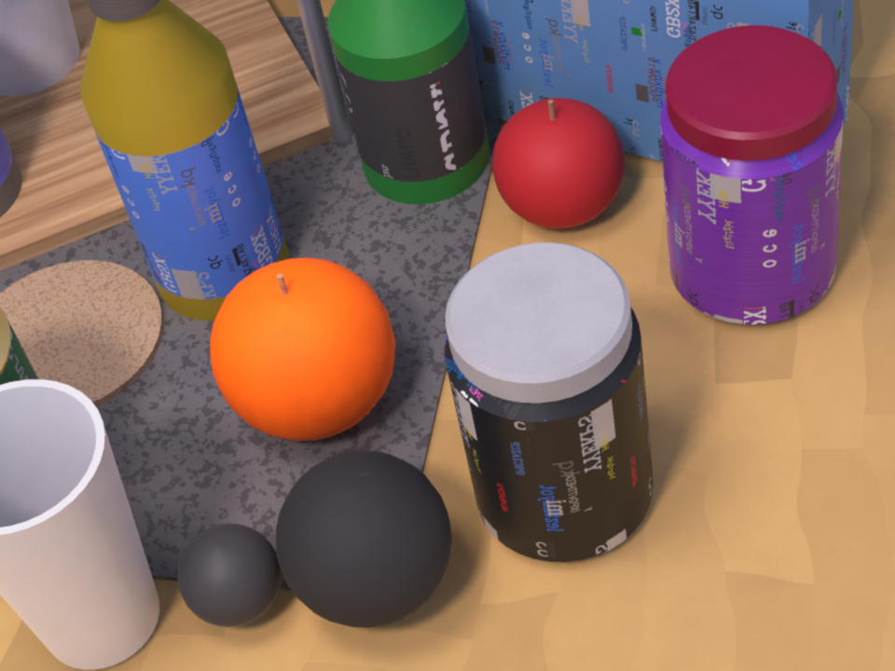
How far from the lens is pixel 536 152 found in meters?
0.753

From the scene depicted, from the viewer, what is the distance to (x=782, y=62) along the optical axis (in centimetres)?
67.6

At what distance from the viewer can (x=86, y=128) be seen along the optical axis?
0.865m

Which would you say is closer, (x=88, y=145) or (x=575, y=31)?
(x=575, y=31)

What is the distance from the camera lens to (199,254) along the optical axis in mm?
746

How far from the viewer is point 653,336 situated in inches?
29.22

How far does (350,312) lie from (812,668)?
0.736 ft

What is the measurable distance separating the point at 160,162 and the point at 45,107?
0.663ft

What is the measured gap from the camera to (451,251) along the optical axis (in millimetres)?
787

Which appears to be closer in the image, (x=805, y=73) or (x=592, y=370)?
(x=592, y=370)

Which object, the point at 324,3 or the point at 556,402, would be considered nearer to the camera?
the point at 556,402

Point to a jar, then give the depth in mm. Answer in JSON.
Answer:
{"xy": [551, 400], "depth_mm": 595}

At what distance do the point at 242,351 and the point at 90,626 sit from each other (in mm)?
122

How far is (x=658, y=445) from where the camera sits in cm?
70.5

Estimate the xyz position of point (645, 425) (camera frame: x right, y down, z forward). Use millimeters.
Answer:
(74, 34, 645)

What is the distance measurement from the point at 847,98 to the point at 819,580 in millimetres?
251

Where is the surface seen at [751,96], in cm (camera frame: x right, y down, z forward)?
(11.8, -9.3, 66.6)

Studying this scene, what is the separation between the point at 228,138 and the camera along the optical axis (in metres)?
0.714

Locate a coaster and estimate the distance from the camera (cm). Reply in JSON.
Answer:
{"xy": [86, 325], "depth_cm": 78.4}
